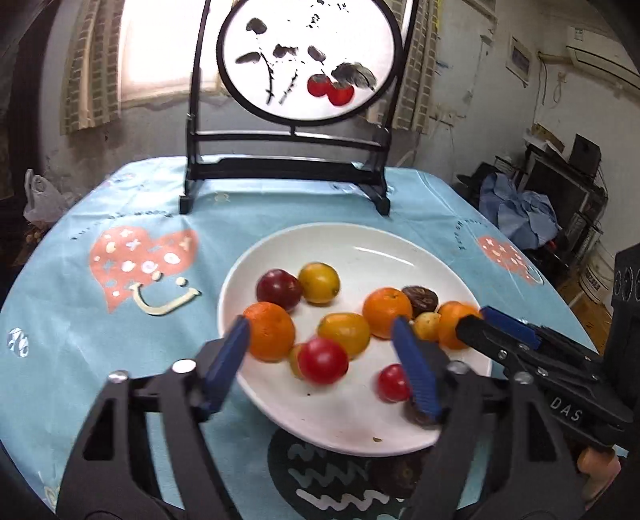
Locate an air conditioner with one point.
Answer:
[601,43]

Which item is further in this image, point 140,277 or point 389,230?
point 389,230

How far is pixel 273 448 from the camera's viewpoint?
0.419 ft

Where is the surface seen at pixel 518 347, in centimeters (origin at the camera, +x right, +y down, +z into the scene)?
(11.1, 5.2, 9.6)

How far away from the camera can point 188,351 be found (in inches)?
6.72

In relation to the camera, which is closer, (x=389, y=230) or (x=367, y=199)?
(x=389, y=230)

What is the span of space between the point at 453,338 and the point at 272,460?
0.178 metres

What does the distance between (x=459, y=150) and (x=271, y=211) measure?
1227mm

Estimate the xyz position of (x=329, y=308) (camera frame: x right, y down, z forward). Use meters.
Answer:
(0.008, 0.053, 0.232)

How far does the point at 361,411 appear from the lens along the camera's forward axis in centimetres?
15.3

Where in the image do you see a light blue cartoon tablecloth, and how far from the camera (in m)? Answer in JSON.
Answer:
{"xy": [120, 320], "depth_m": 0.168}

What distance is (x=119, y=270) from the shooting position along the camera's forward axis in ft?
0.684

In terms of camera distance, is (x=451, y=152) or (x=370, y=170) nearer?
(x=370, y=170)

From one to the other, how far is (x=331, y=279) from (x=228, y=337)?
133 millimetres

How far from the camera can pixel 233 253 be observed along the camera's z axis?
0.897 feet

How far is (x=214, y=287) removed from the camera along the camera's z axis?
0.757 feet

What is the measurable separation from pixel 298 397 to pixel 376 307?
0.097m

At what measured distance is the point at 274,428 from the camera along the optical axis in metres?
0.139

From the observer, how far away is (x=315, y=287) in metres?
0.215
